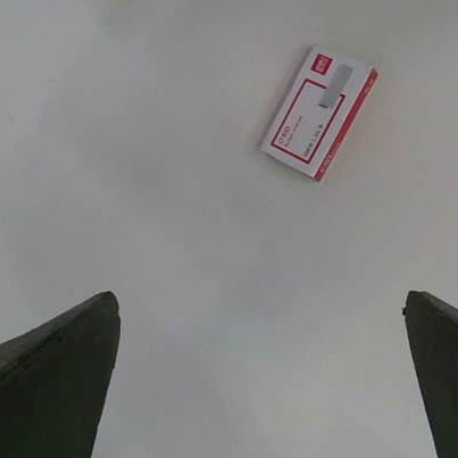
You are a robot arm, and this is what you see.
Give me a length estimate for the red-and-white box. Use mm. Answer: 68 mm.
Find the depth of the red-and-white box. Use mm. Answer: 278 mm.
